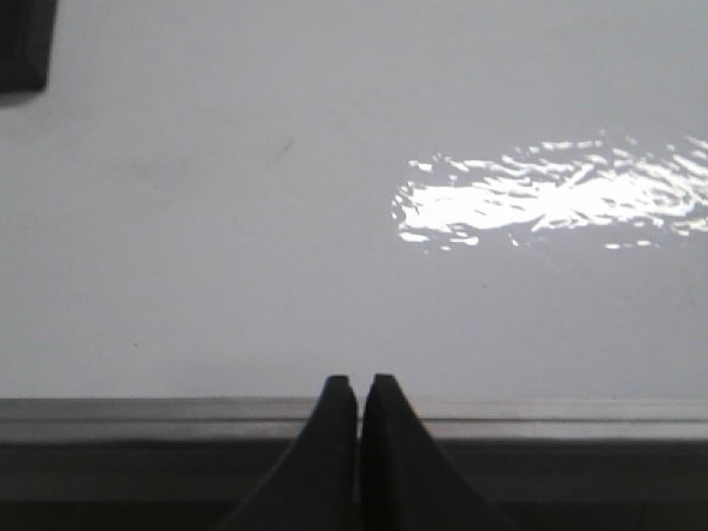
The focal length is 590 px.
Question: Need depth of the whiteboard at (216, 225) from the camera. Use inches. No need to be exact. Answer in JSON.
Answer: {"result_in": 12}

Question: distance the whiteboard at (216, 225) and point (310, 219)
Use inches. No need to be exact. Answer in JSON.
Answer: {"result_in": 2}

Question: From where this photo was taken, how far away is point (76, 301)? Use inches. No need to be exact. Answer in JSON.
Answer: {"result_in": 11}

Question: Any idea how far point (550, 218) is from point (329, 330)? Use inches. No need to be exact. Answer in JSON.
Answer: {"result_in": 5}

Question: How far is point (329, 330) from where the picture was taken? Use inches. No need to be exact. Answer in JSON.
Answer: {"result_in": 11}

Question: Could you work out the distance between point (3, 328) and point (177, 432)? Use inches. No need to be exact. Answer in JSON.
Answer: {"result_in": 4}

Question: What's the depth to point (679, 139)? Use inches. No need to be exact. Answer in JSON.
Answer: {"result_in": 12}

